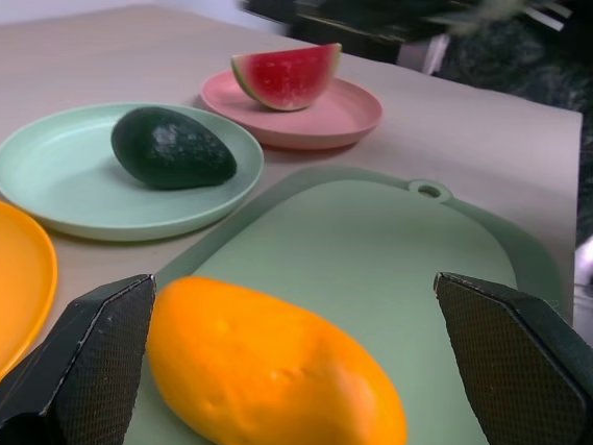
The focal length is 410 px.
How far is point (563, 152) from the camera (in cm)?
43.7
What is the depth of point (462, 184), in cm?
34.9
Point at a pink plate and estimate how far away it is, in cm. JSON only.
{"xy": [346, 112], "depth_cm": 44.3}
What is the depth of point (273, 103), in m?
0.410
